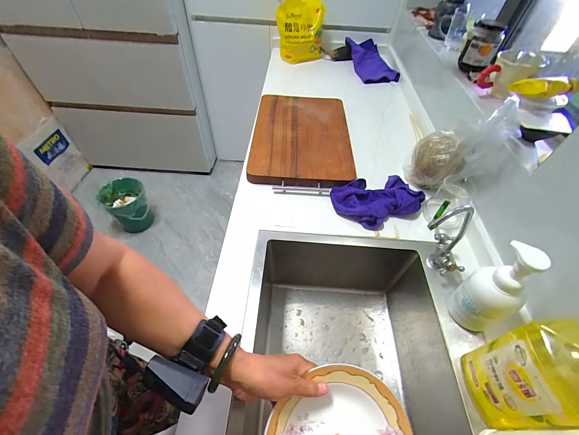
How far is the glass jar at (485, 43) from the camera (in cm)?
74.2
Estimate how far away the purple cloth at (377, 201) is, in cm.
67.9
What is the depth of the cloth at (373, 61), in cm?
117.6
